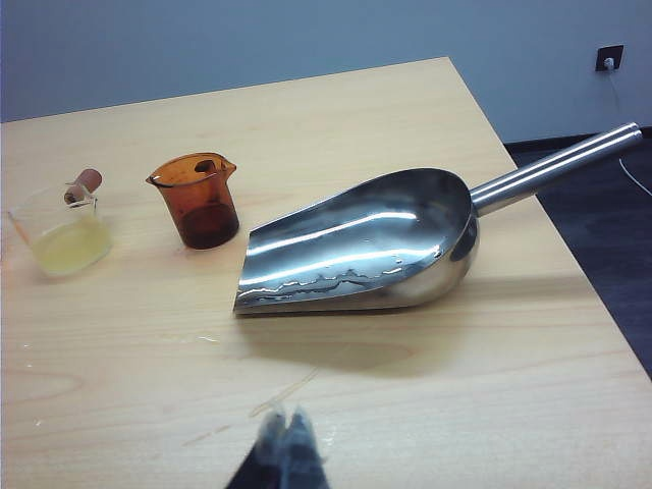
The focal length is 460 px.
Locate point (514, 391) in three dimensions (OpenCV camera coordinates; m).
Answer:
(0.091, 0.074, 0.233)

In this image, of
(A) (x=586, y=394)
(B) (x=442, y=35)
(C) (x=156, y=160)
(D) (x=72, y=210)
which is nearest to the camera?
(A) (x=586, y=394)

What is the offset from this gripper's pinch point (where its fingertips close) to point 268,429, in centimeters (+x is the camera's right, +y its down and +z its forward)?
(-2.3, 5.8, 14.0)

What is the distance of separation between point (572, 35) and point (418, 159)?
154.2 cm

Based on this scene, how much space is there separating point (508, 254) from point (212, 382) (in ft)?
0.687

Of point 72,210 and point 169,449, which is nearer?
point 169,449

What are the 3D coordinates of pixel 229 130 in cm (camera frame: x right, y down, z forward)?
(-13.1, -14.4, 59.4)

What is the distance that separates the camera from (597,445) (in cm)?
20.5

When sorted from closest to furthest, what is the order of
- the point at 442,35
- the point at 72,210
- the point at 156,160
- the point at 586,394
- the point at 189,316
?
the point at 586,394 → the point at 189,316 → the point at 72,210 → the point at 156,160 → the point at 442,35

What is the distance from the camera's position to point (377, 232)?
332mm

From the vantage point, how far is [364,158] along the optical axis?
0.472 m

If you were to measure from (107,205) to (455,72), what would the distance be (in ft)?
1.566

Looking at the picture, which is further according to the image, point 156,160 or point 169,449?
point 156,160

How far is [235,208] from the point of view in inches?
16.88

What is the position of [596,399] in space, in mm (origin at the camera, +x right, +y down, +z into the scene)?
(126, 75, 222)

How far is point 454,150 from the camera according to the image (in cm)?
45.6

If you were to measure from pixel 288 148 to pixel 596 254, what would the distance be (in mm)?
1239

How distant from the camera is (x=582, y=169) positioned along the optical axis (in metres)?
0.270

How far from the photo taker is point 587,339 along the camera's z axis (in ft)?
0.825

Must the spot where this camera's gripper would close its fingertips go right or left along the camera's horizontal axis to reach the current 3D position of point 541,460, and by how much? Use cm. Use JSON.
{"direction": "right", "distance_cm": 10.1}

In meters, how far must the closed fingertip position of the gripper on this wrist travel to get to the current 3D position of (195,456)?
0.162

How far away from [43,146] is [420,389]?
25.61 inches

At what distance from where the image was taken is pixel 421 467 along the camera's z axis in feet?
0.687

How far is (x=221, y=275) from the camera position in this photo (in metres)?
0.348

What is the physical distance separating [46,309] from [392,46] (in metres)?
1.532

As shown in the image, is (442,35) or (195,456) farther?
(442,35)

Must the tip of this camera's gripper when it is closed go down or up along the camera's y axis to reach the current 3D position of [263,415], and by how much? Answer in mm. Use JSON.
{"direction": "down", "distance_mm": 53}
